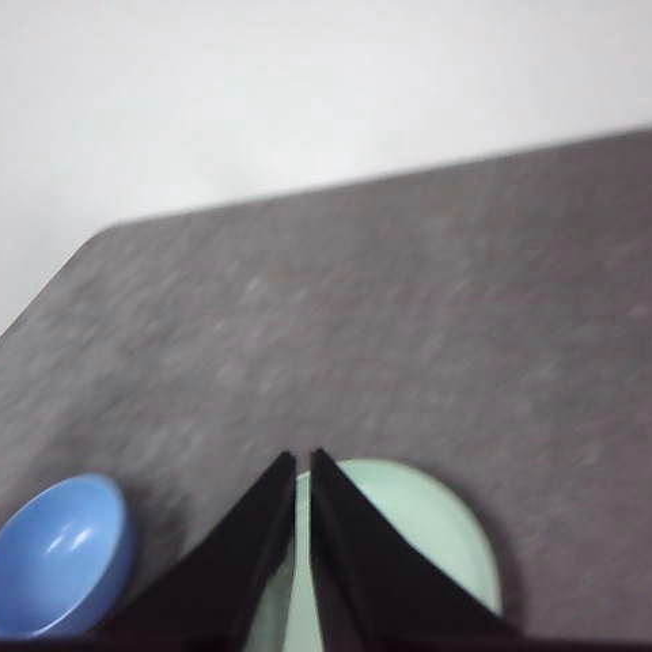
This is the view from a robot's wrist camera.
### Along the approach axis only, how far from the fingertips to the plate at (425, 537)?
a. 481 mm b. 227 mm
b

### In the image, to point at the plate at (425, 537), up or down for the end effector?
a. down b. up
a

### Work out how far left or right the plate at (425, 537) is from the claw.
a. left by 83 mm b. right by 83 mm
b

